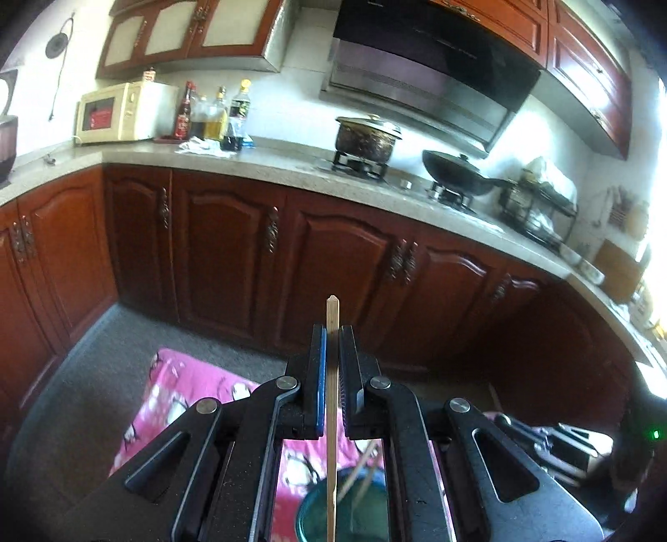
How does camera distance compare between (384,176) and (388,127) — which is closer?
(388,127)

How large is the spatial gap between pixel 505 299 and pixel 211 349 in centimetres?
125.1

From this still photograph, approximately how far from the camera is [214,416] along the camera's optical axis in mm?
61

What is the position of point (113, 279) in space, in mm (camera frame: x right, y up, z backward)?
(-1022, -32, -896)

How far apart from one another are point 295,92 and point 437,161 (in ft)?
2.409

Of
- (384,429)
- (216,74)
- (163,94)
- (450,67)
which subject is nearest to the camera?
(384,429)

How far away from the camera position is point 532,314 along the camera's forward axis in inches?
34.55

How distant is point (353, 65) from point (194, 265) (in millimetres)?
1048

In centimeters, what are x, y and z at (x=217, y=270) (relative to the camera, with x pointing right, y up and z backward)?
(-39.7, 0.9, -84.9)

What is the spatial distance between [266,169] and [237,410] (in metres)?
0.693

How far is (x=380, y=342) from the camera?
97.3cm

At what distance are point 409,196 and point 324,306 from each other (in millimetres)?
469

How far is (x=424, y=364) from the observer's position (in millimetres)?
1036

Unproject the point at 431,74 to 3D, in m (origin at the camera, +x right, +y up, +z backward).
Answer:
(0.440, 0.857, -0.800)

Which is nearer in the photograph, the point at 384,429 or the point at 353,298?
the point at 384,429

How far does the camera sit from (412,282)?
830mm

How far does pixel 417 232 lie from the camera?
74.5cm

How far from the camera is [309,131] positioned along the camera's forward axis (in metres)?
1.099

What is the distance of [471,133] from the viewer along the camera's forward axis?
981 mm

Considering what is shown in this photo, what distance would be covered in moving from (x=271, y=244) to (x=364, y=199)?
0.320 meters

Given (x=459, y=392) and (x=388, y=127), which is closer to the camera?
(x=388, y=127)

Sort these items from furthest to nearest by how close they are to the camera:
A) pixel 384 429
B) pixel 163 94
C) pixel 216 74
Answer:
pixel 216 74
pixel 163 94
pixel 384 429

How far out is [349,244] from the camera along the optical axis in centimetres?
78.0
